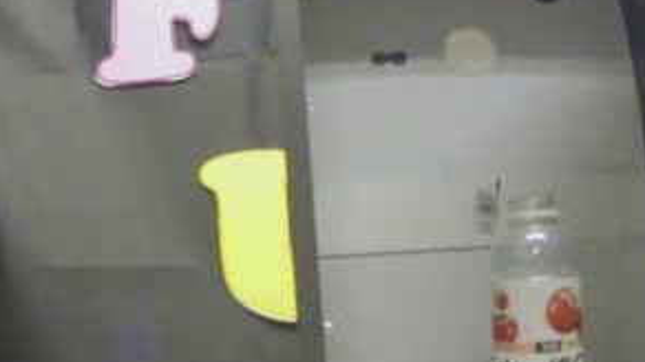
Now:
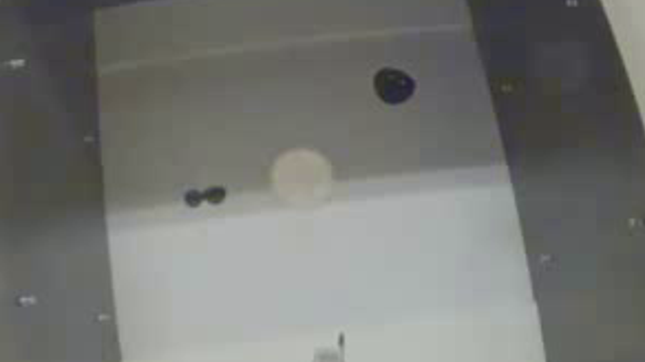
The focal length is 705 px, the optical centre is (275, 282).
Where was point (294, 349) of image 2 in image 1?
[457, 188]
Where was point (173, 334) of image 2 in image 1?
[361, 172]
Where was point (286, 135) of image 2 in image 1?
[456, 17]
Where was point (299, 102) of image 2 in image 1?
out of view
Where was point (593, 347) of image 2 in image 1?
out of view
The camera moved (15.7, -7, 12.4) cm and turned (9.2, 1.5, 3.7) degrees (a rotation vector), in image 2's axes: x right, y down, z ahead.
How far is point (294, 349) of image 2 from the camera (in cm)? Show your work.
Match in image 1: (457, 188)
Lens distortion: too large to triangulate
Depth: about 61.5 cm
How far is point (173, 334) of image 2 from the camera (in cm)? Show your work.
Match in image 1: (361, 172)
Lens distortion: too large to triangulate
Depth: about 61.7 cm
